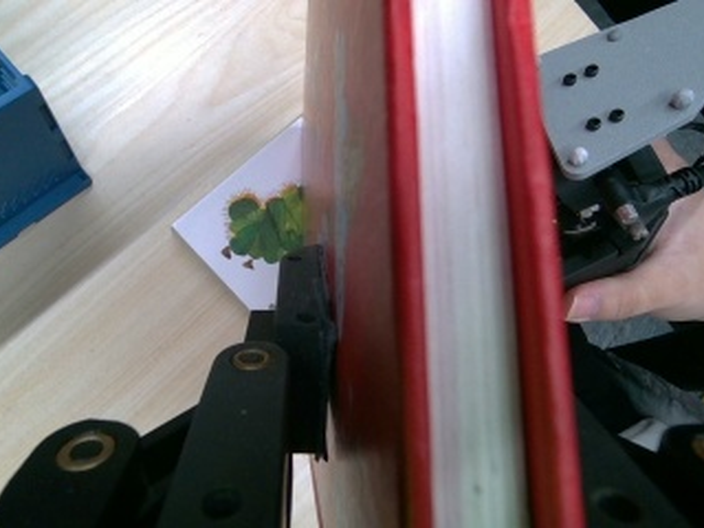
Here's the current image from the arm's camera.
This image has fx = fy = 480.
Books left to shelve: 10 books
Estimate the distance from the camera to the point at (146, 225).

0.263 metres.

The red picture book seen at (443, 265) is it farther from camera than the point at (181, 73)? (yes/no)

No.

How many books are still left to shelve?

There are 10 books left to shelve.

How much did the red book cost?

The photo can't tell.

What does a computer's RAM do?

It temporarily holds the data and programs the computer is using.

How far apart are the point at (181, 73) and the point at (93, 333) in real space, point to point?

0.164 metres.

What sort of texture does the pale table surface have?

A light wood grain

Give the 3D distance separating the red picture book seen at (443, 265) and the point at (557, 152).

0.136 metres.

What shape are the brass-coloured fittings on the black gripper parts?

They are round, like little rings.

